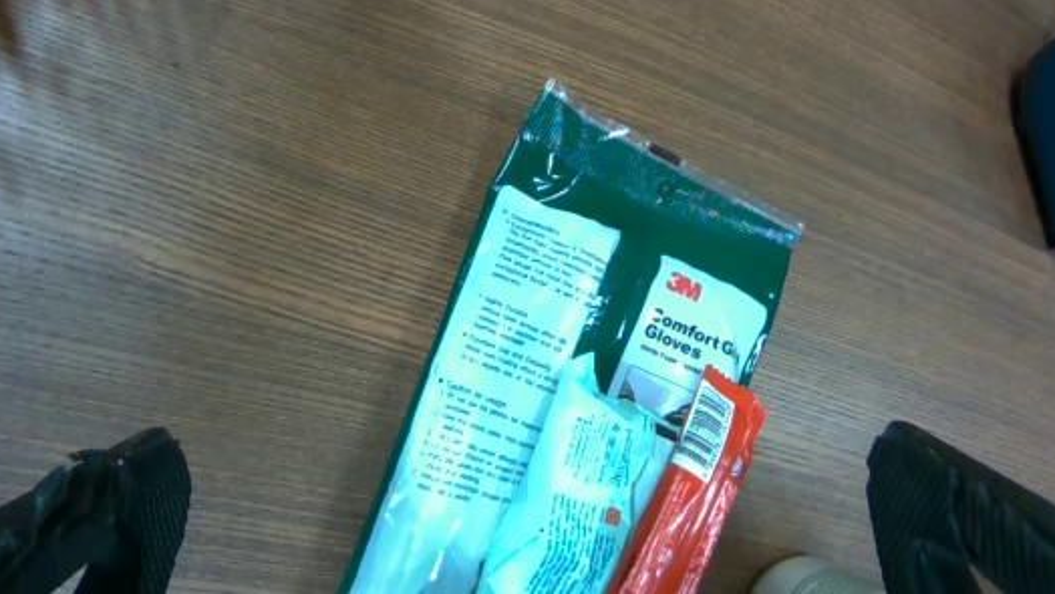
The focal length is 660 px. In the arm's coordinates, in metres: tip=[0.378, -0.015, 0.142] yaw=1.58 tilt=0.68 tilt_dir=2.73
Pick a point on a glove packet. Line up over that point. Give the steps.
Glove packet: pixel (689, 329)
Where the gripper would land: (392, 385)
Offset right in the image ≈ 0.116 m
Offset up in the image ≈ 0.022 m
Image right, in the arm's axes = (cos(yaw), sin(yaw)) = (cos(1.58), sin(1.58)) = (-0.009, 1.000)
Image up, in the arm's axes = (-sin(yaw), cos(yaw)) = (-1.000, -0.009)
Move = offset right · image right + offset up · image up = 0.116 · (-0.009, 1.000) + 0.022 · (-1.000, -0.009) = (-0.023, 0.116) m
Goal = tip + move = (0.378, -0.015) + (-0.023, 0.116) = (0.355, 0.101) m
Distance to move = √((-0.023)² + 0.116²) = 0.118 m
Lined up before the move (within 0.02 m)? 0.118 ≥ 0.02, so no
